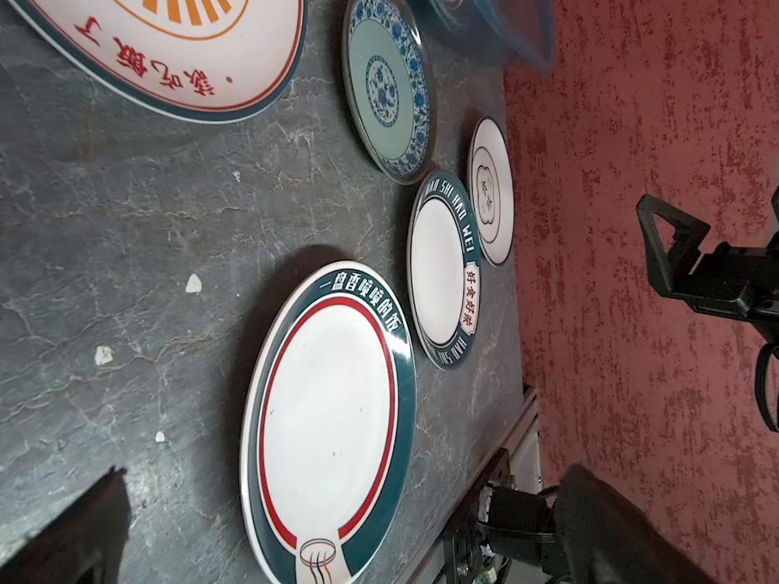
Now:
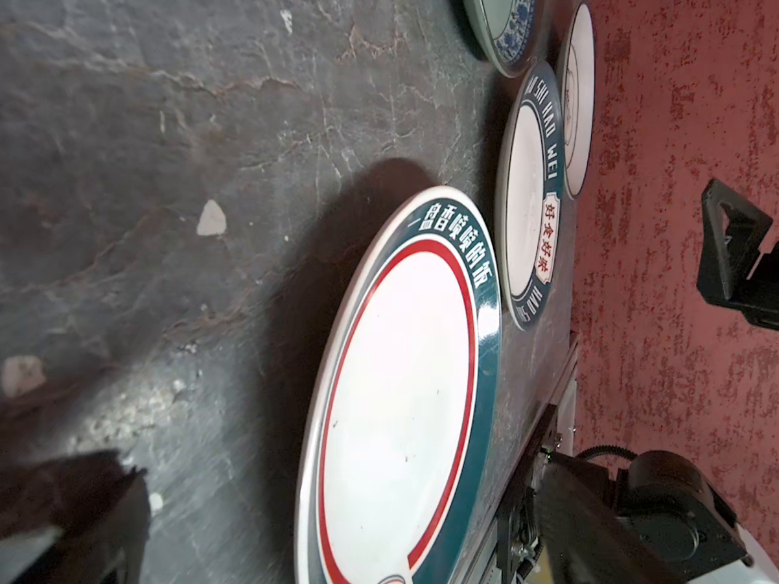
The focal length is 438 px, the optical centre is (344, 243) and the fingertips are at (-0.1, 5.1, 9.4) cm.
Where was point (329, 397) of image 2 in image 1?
[265, 391]
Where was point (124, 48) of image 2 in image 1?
[152, 204]
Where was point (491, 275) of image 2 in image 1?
[400, 323]
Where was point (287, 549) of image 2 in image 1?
[241, 496]
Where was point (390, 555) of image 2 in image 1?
[323, 525]
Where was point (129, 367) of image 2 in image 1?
[149, 359]
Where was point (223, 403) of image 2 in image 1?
[199, 388]
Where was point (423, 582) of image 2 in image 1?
[351, 550]
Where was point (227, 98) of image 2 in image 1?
[203, 220]
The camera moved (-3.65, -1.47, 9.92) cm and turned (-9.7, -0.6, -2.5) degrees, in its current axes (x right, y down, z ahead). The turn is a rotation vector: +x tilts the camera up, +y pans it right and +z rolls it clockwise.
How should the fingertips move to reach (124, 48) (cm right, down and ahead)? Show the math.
In image 1: (152, 204)
Lens distortion: small, but non-square pixels can throw off triangulation
Depth ≈ 9.0 cm
Right of the camera ≈ -4.5 cm
Down from the camera ≈ -3.8 cm
Offset = (right, down, depth) − fingertips = (-4.5, -3.8, 9.0) − (-0.1, 5.1, 9.4) = (-4.4, -8.9, -0.4) cm
Between the fingers? no
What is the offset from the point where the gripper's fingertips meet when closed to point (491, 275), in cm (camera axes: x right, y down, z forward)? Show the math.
In image 1: (400, 323)
Lens distortion: small
With the camera's turn undone = (400, 323) rotated by (9.7, 0.6, 2.5) degrees = (402, 250)
Parallax in x = 402 − 491 = -89 px
Pixels from centre = 402 − 344 = 58 px
Depth = (focal length × move right − pixels from centre × move ahead) / parallax = (438 × (-3.65) − 58 × 9.92) / (-89) = (-1598.7 − 575.36) / (-89) = -2174.06 / (-89) = 24.4 cm
Right of the camera = (x − centre x) × depth / focal length = (491 − 344) × 24.4 / 438 = 8.2 cm
Down from the camera = (y − centre y) × depth / focal length = (275 − 243) × 24.4 / 438 = 1.8 cm
Offset = (right, down, depth) − fingertips = (8.2, 1.8, 24.4) − (-0.1, 5.1, 9.4) = (8.3, -3.3, 15.0) cm
Between the fingers? no
